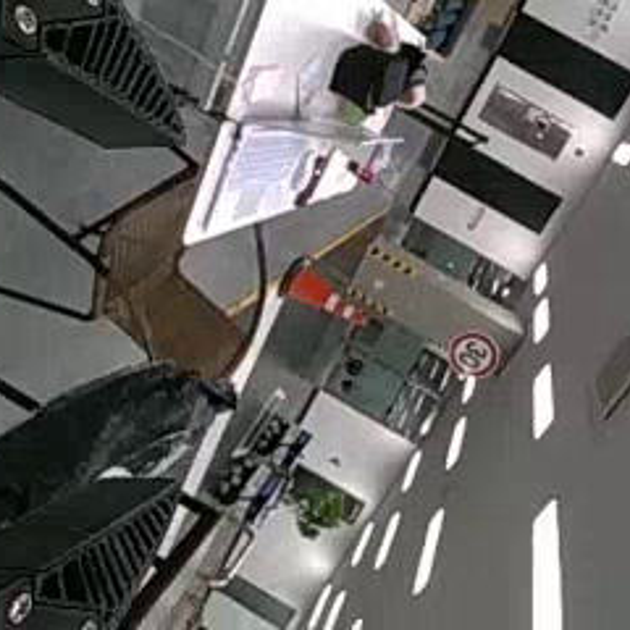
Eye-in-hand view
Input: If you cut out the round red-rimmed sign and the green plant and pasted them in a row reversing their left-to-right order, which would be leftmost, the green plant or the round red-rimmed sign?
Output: the round red-rimmed sign
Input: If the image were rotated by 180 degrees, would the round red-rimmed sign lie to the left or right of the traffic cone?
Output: left
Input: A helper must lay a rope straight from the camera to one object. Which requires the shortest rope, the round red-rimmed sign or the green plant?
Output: the round red-rimmed sign
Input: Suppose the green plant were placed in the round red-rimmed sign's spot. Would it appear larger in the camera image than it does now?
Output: yes
